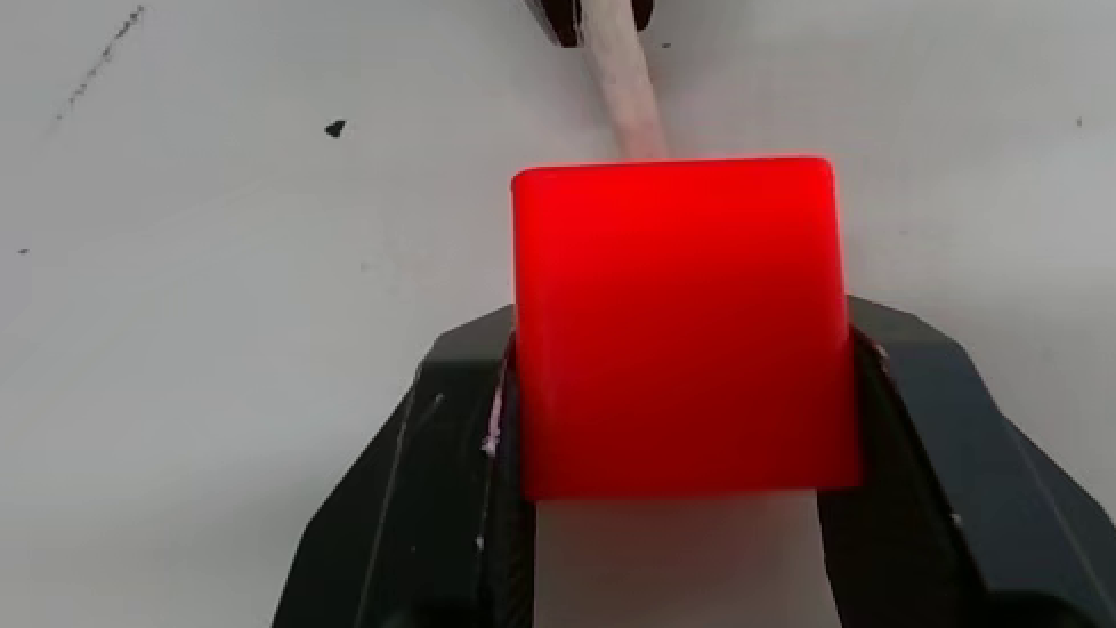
<question>I'd like to know the width of the small red plastic block at (x=683, y=314). Answer in millimeters.</question>
<answer>29</answer>
<question>From the camera, how far is the small red plastic block at (x=683, y=314) (millimeters)?</question>
<answer>78</answer>
